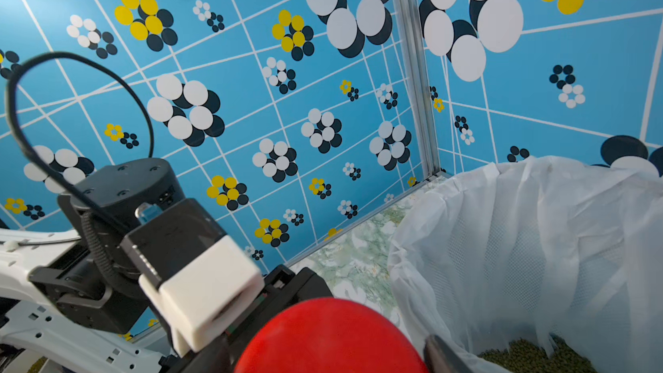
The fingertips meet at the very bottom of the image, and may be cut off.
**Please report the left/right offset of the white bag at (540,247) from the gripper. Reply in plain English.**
10.3 inches to the right, approximately.

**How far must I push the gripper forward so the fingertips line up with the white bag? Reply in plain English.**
Around 7.9 inches forward.

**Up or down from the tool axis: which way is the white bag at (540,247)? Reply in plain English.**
Move down.

